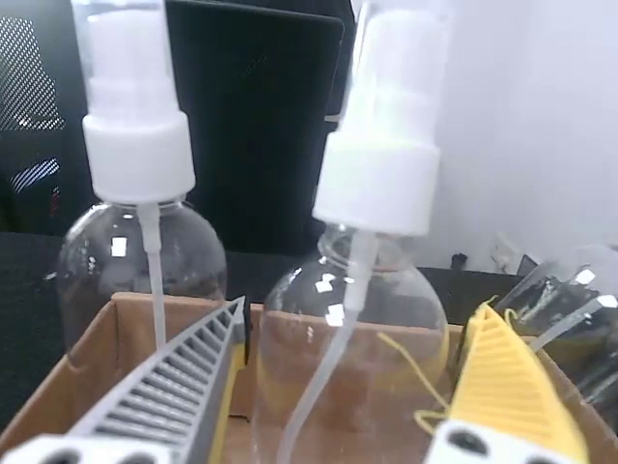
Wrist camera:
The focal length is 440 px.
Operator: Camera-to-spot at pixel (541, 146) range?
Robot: It's 1036 millimeters away.
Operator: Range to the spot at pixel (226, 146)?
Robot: I'd estimate 444 millimeters.
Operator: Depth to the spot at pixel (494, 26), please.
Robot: That's 1151 millimeters.
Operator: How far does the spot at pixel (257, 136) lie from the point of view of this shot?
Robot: Around 441 millimeters.
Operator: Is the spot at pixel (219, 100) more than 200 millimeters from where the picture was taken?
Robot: yes
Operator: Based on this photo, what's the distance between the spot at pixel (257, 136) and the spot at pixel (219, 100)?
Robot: Close to 51 millimeters.
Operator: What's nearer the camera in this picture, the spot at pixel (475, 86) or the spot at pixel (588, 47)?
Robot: That would be the spot at pixel (588, 47).
